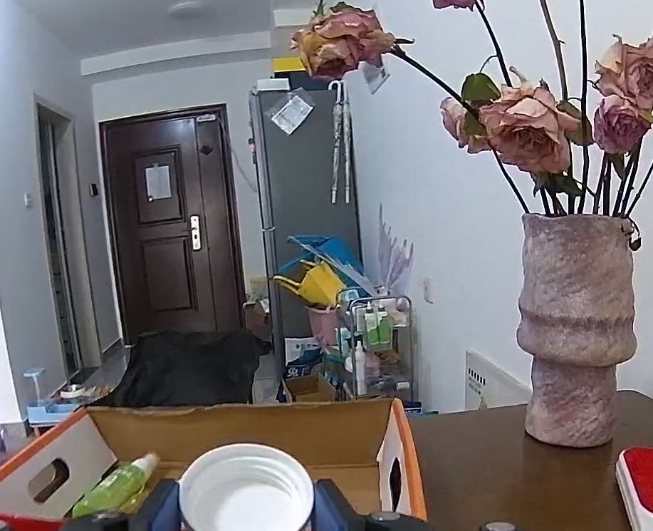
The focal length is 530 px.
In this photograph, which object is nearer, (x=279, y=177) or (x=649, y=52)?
(x=649, y=52)

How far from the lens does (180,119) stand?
4738 millimetres

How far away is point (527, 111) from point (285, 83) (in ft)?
9.63

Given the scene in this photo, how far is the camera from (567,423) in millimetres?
515

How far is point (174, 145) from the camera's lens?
4760mm

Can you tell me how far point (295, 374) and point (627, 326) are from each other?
241.0 centimetres

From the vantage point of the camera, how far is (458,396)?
1.67 m

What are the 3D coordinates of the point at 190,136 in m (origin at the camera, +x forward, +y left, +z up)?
(4.772, 1.227, 1.239)

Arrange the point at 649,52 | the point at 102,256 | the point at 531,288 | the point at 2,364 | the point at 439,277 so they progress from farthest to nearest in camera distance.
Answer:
the point at 102,256 > the point at 2,364 > the point at 439,277 > the point at 531,288 > the point at 649,52

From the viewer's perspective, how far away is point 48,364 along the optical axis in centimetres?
305.3

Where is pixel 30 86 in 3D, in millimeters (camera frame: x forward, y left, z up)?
(3138, 1964, 1343)

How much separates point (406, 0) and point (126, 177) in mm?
3638

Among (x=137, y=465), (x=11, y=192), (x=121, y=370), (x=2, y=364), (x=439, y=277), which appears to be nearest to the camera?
(x=137, y=465)

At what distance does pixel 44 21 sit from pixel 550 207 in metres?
4.04

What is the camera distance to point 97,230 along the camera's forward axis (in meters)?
4.39

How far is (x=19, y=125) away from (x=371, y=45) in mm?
3301

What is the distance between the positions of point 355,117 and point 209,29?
208.4 centimetres

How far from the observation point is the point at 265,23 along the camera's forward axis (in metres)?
4.21

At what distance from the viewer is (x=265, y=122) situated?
309.0 centimetres

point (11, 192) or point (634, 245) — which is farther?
point (11, 192)

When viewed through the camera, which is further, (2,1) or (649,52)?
(2,1)

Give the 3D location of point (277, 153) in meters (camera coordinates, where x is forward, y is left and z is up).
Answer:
(3.117, 0.277, 0.672)
